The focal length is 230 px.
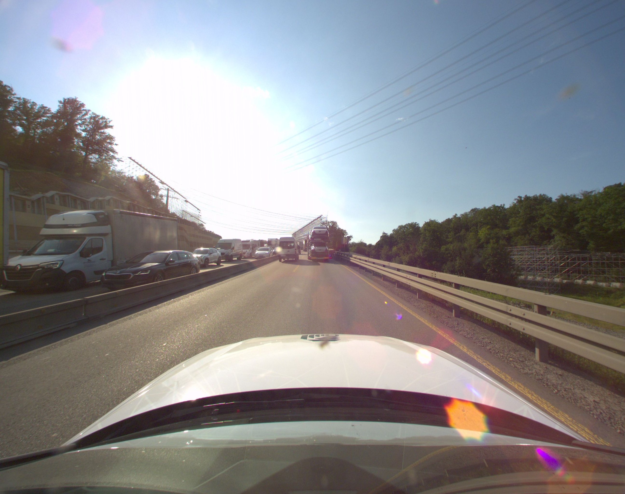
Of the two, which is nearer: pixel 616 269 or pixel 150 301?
pixel 150 301

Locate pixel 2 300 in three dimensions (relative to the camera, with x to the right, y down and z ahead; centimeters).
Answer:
(-977, 167, 727)

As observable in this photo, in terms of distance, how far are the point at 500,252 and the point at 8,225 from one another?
80.4 metres

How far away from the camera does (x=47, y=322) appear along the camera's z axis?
4264 millimetres

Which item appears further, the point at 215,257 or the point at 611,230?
the point at 611,230

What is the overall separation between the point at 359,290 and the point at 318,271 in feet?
21.8

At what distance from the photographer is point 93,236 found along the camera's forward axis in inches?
379

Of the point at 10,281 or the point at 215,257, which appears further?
the point at 215,257

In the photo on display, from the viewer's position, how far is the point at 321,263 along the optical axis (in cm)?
2148

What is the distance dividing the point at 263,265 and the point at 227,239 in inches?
389

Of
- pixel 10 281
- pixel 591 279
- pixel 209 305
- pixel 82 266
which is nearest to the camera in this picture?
pixel 209 305

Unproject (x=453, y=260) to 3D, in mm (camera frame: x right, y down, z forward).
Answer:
(45411, 4793, 77886)

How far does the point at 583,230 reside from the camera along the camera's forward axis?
7497 cm

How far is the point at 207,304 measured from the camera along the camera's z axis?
6.33m

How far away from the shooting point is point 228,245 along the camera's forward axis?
2757 centimetres

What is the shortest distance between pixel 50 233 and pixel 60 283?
2418mm

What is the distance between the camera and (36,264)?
315 inches

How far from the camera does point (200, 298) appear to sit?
23.1ft

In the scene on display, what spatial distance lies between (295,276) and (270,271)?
3.60m

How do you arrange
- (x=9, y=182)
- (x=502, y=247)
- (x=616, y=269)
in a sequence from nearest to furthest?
(x=9, y=182) < (x=502, y=247) < (x=616, y=269)

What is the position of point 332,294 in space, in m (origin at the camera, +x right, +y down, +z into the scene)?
(0.51, 1.58, 7.62)

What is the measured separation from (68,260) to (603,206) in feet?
379

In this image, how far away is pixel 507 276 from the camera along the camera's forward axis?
64.3 metres
